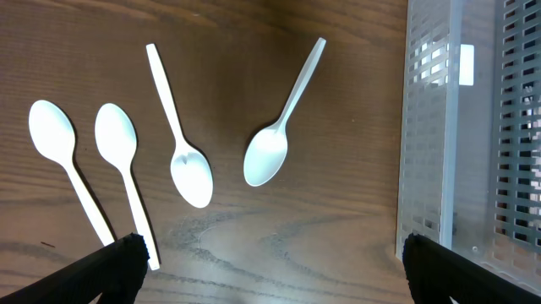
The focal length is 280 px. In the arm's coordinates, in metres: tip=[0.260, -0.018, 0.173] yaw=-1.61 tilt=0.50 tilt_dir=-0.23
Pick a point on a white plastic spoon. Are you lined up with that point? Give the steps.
White plastic spoon: at (190, 168)
Going straight down, the gripper lands at: (252, 191)
Gap right in the image ~ -0.063 m
Gap up in the image ~ 0.023 m
Image right, in the arm's axes = (cos(yaw), sin(yaw)) = (cos(-1.61), sin(-1.61)) = (-0.039, -0.999)
Image up, in the arm's axes = (-sin(yaw), cos(yaw)) = (0.999, -0.039)
Move = gap right * image right + gap up * image up = -0.063 * (-0.039, -0.999) + 0.023 * (0.999, -0.039) = (0.025, 0.062) m
Goal = tip + move = (0.260, -0.018) + (0.025, 0.062) = (0.285, 0.044) m
Length of the move = sqrt(0.025**2 + 0.062**2) = 0.067 m
Lined up (within 0.02 m)? 0.067 >= 0.02, so no
